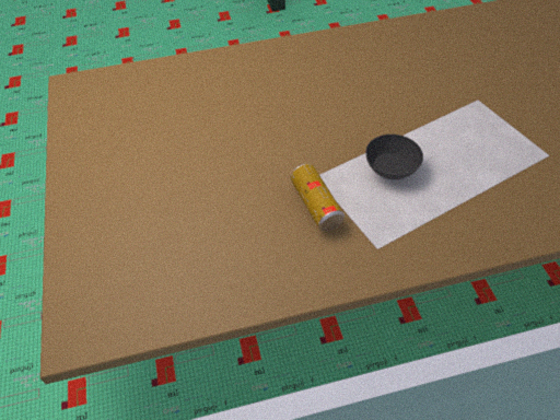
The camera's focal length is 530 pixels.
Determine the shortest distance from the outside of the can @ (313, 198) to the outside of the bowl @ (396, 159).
4 in
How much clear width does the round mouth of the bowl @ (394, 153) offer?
4 in
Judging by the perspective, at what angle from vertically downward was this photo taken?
38 deg
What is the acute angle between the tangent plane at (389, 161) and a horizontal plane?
0 deg
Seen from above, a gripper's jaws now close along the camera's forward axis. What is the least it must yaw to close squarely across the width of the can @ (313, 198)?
67 deg
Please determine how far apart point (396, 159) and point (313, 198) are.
9 in
